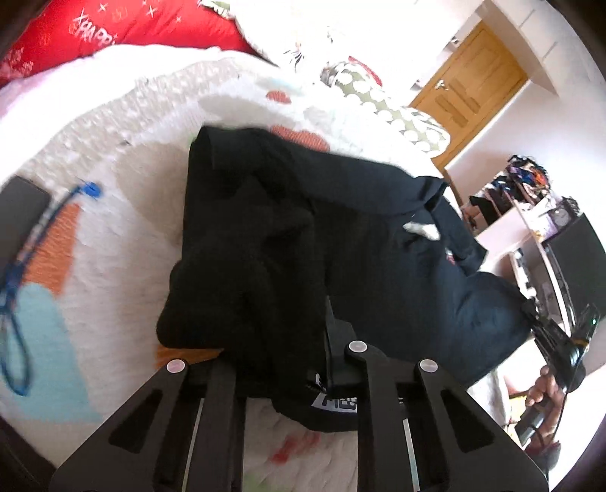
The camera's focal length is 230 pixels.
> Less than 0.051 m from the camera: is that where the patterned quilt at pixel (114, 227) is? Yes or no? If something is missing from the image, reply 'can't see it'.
no
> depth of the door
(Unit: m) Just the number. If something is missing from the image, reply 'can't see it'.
1.713
